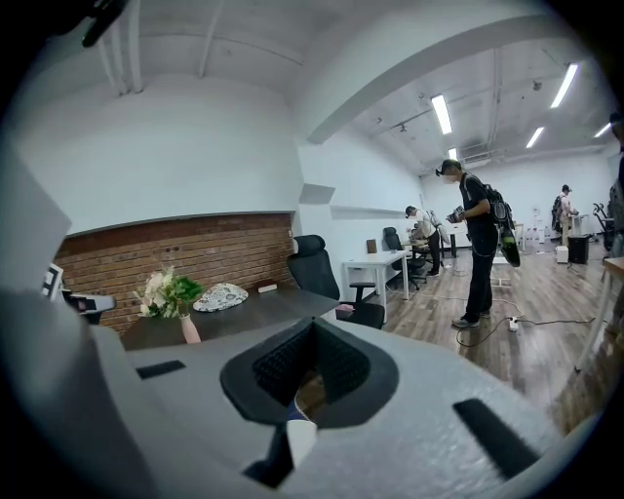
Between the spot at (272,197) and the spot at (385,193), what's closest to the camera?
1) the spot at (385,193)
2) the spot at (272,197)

2)

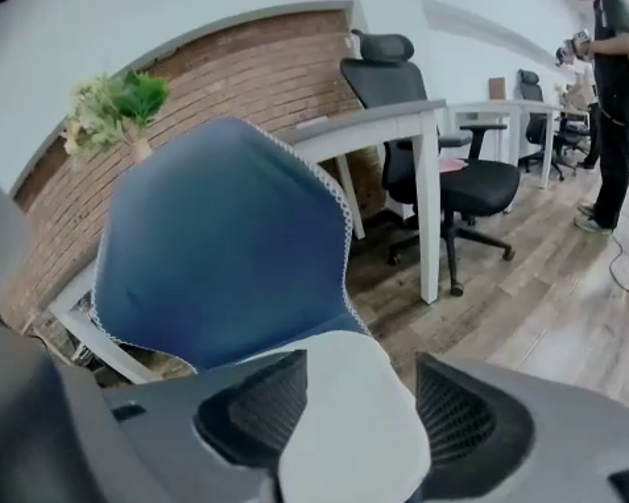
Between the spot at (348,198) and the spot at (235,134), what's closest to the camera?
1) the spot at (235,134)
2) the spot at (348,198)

1)

